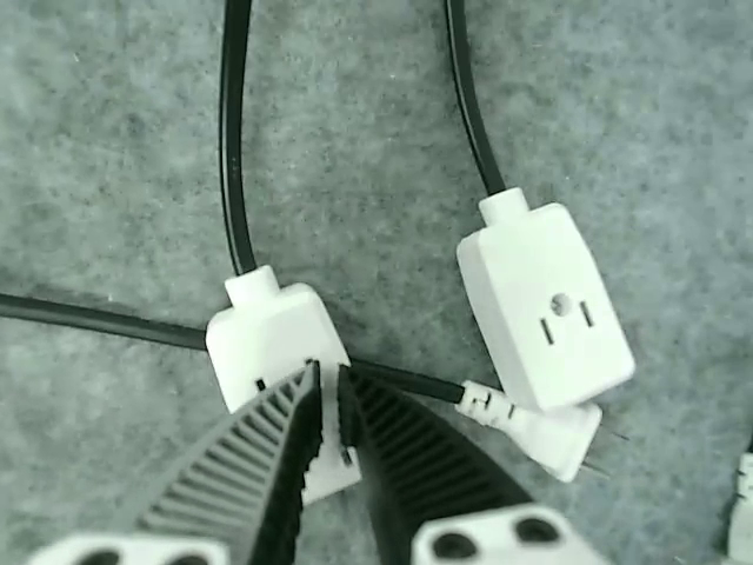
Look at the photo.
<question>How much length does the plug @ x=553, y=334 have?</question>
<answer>The longest measurement of the plug @ x=553, y=334 is around 57 mm.</answer>
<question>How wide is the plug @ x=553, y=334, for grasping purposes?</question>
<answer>The real width of the plug @ x=553, y=334 is roughly 33 mm.</answer>
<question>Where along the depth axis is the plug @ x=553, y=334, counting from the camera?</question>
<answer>The z-distance from the camera to the plug @ x=553, y=334 is 133 mm.</answer>
